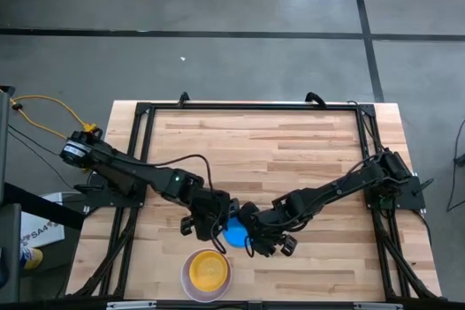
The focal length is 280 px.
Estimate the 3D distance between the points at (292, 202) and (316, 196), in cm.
5.7
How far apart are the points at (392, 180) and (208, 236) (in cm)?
46.3
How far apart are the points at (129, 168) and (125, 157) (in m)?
0.03
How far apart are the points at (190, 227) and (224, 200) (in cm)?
16.7
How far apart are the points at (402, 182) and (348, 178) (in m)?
0.13
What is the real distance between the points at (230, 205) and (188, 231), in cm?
13.8
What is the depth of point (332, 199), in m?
0.65
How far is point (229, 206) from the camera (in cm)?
77.7
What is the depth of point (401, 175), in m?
0.67
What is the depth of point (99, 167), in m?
0.77
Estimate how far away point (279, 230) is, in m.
0.73
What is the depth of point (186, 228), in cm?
78.5
